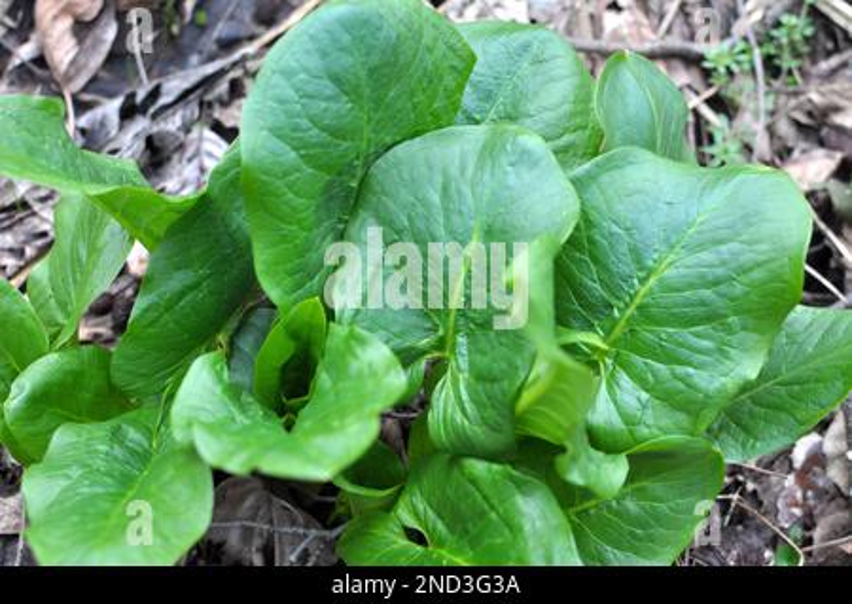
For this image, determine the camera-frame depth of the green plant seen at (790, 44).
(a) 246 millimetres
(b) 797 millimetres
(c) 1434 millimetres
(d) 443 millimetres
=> (b) 797 millimetres
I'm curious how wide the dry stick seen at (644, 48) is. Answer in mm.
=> 5 millimetres
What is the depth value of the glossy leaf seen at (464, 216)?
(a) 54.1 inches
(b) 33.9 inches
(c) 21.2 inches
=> (c) 21.2 inches
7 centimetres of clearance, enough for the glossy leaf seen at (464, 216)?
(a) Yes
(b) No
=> (b) No
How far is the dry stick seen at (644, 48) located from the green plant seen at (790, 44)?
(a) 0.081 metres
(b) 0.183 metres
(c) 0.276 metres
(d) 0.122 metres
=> (a) 0.081 metres
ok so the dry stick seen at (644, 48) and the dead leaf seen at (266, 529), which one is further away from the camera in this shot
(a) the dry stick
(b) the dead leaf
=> (a) the dry stick
